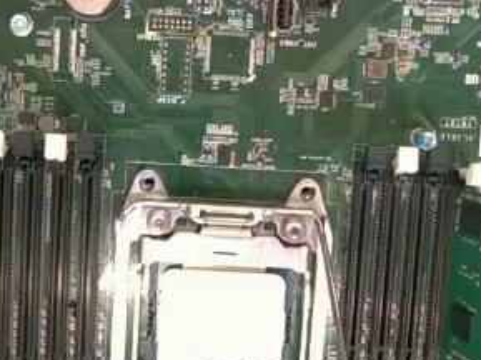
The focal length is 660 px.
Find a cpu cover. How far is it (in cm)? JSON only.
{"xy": [223, 219], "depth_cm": 22.7}
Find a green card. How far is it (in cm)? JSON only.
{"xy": [471, 330], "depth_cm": 21.3}
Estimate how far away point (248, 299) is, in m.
0.23
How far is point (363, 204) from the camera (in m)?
0.23
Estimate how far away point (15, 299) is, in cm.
23.3
